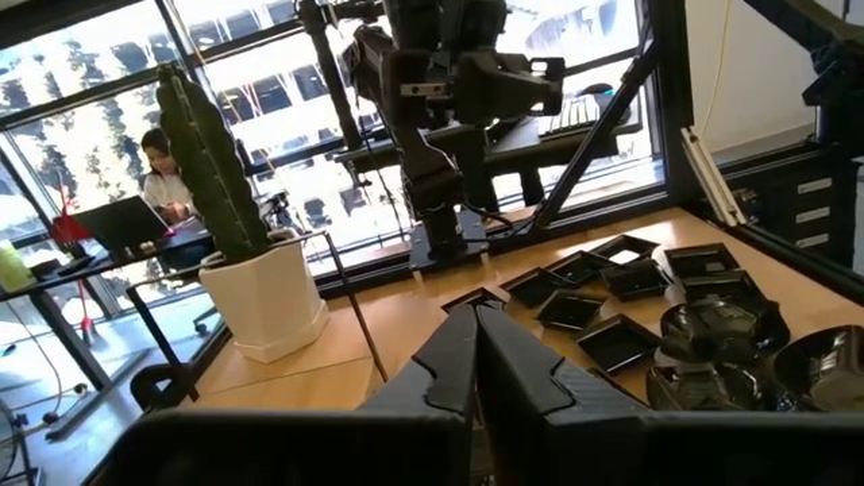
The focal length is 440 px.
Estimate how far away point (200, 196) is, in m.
0.518
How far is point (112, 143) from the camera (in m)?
3.052
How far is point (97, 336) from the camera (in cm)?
338.2
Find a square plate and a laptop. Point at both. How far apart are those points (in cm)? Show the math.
Square plate: at (618, 342), depth ≈ 39.6 cm
Laptop: at (124, 223), depth ≈ 199.8 cm
Offset across the image ≈ 161.7 cm
Depth offset = 199.8 - 39.6 = 160.2 cm
Total distance = √(offset across the image² + depth offset²) = √(161.7² + 160.2²) = 227.6 cm
